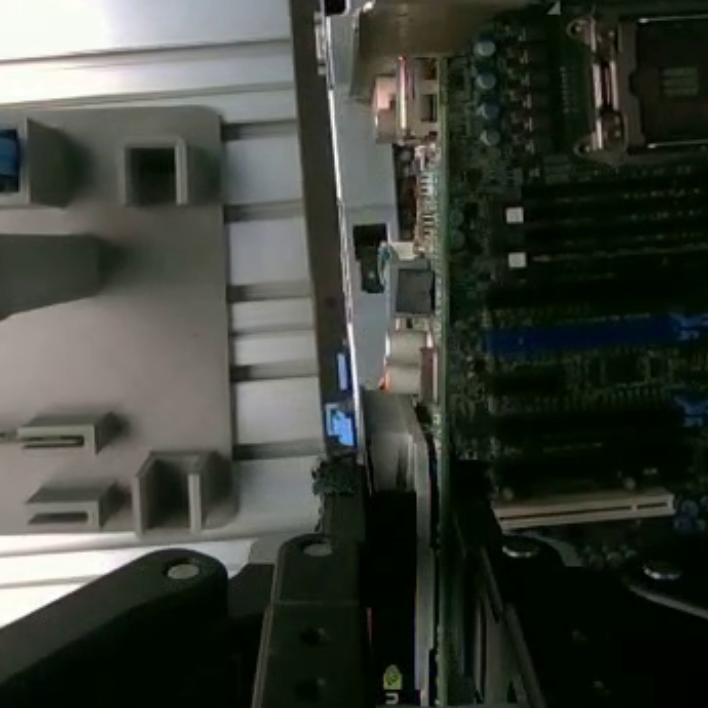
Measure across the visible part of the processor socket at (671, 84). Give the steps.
True size ≈ 6.7 cm
Edge pixels: (667, 6), (676, 150)
Apparent size = sqrt((676 - 667)^2 + (150 - 6)^2) = 144 px
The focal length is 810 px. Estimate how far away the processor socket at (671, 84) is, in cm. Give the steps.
Distance = focal length * true size / apparent size = 810 * 6.7 / 144 = 37.7 cm
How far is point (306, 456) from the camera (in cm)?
40.2
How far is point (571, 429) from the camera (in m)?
0.385
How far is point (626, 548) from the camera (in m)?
0.384
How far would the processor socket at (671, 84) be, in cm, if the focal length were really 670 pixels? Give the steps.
Distance = focal length * true size / apparent size = 670 * 6.7 / 144 = 31.2 cm
